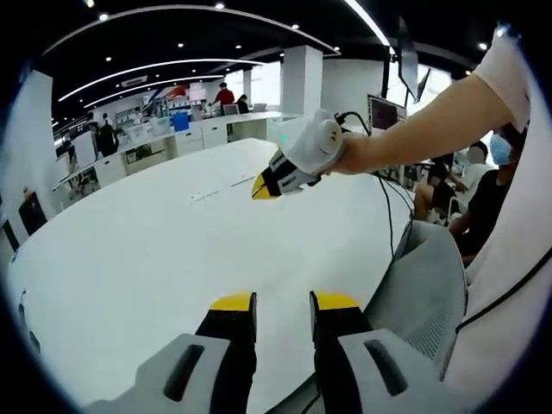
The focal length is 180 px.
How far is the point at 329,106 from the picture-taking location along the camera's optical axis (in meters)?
4.24

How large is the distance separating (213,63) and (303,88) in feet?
12.23

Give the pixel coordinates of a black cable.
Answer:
[390,221]

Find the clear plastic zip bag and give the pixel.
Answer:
(222, 189)

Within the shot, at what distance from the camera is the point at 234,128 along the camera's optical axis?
3392mm

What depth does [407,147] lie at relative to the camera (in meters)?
0.20

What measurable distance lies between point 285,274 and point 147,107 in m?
6.98

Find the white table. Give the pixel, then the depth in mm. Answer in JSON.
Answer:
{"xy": [130, 259], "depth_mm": 333}

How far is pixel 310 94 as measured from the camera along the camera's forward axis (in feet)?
11.76

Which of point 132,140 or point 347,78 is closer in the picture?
point 132,140

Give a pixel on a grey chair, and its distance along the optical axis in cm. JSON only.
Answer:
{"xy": [422, 285], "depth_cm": 22.5}

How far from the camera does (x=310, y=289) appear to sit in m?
0.32

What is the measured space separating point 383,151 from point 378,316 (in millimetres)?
281

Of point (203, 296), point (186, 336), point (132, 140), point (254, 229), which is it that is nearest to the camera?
point (186, 336)

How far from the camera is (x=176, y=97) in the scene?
15.446 feet

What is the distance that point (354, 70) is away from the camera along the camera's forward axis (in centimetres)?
338.8

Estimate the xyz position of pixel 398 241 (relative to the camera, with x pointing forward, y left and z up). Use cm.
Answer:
(42.2, -32.4, -9.3)

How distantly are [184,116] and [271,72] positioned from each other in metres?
3.94

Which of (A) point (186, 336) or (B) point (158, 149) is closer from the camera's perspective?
(A) point (186, 336)

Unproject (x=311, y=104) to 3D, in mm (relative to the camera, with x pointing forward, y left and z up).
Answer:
(3754, -717, 2416)

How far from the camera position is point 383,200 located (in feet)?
1.98
